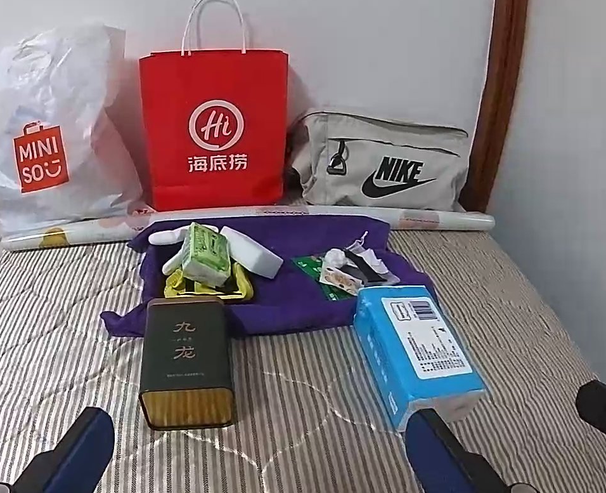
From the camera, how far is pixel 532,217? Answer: roughly 0.749 m
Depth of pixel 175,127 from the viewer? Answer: roughly 0.573 m
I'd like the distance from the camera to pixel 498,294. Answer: roughly 0.569 m
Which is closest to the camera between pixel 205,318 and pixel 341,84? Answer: pixel 205,318
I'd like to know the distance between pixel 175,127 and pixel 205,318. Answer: roughly 0.352 m
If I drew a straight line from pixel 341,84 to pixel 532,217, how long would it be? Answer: roughly 0.487 m
